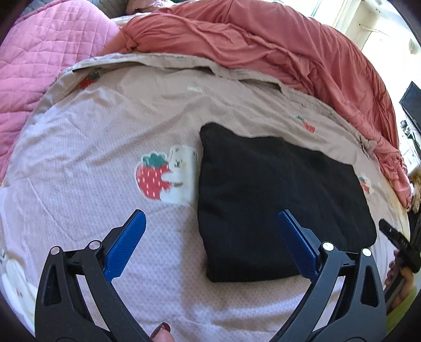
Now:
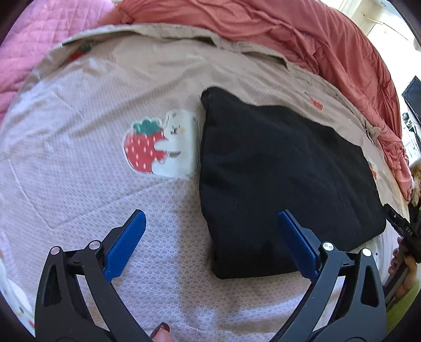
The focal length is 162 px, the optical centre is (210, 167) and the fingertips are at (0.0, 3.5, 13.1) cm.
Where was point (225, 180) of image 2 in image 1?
[218, 207]
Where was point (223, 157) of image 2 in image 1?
[218, 187]
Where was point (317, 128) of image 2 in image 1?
[306, 154]
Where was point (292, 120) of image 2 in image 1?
[280, 150]
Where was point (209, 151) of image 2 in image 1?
[205, 182]
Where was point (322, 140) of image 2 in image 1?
[310, 165]
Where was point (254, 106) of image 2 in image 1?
[247, 138]
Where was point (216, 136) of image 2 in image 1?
[212, 169]
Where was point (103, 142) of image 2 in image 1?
[118, 172]
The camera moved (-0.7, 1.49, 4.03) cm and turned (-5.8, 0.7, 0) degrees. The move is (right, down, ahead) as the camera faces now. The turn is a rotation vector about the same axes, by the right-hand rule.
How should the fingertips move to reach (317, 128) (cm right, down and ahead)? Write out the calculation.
Match in image 1: (306, 154)
Lens distortion: too large to triangulate
Estimated depth ~ 23.4 cm
Right of the camera ~ 19.0 cm
Down from the camera ~ -7.0 cm
Offset = (right, down, depth) - fingertips = (19.0, -7.0, 23.4) - (0.0, 3.5, 13.1) = (19.0, -10.5, 10.3) cm
Between the fingers? no
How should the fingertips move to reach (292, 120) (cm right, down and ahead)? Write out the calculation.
Match in image 1: (280, 150)
Lens distortion: too large to triangulate
Estimated depth ~ 20.9 cm
Right of the camera ~ 12.0 cm
Down from the camera ~ -7.0 cm
Offset = (right, down, depth) - fingertips = (12.0, -7.0, 20.9) - (0.0, 3.5, 13.1) = (12.0, -10.5, 7.8) cm
Between the fingers? no
